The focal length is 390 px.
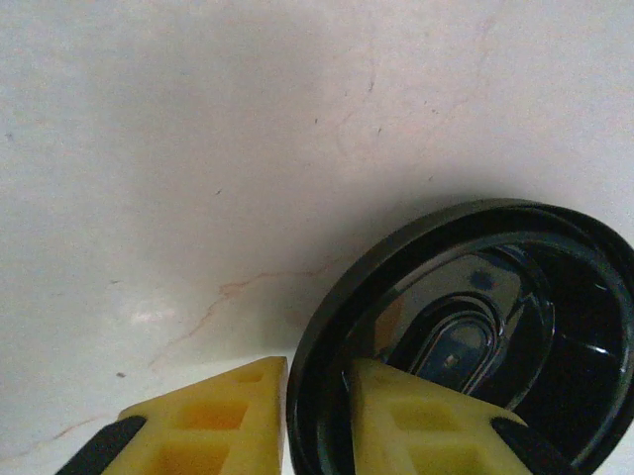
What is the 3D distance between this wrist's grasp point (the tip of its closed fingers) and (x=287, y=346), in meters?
0.013

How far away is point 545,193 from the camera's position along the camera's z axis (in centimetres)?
9.7

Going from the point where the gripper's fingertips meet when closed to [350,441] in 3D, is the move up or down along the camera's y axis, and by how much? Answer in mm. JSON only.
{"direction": "down", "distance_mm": 18}

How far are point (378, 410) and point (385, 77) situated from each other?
2.53 inches

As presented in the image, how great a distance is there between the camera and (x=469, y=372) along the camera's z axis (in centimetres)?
10.7

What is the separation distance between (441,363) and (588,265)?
4.3 cm

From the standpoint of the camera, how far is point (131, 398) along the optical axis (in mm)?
100

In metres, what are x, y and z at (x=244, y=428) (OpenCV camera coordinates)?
(-0.011, 0.030, 0.061)

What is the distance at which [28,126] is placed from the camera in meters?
0.073

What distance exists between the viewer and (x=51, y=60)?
69 mm

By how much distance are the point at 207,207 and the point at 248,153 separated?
0.048 feet

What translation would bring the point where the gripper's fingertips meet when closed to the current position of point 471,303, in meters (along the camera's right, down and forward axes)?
(0.039, -0.017, 0.006)

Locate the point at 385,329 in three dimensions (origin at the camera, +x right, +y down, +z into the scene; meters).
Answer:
(0.018, 0.023, 0.097)

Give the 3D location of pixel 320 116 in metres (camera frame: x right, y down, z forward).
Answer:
(0.001, -0.025, 0.081)

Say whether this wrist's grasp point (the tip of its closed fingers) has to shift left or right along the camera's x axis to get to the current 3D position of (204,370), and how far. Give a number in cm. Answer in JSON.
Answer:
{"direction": "left", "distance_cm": 3.0}

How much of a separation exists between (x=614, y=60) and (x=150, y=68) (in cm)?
9.9

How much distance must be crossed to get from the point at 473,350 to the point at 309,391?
0.048m

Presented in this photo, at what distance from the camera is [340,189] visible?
87 mm

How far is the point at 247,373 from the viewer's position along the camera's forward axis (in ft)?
0.268

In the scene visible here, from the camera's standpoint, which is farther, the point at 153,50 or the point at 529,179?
the point at 529,179

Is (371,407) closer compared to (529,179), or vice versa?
(371,407)

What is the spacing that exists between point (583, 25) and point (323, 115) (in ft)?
0.194

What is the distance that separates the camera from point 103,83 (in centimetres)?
7.2

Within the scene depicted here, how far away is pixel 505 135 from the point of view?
8.9 cm
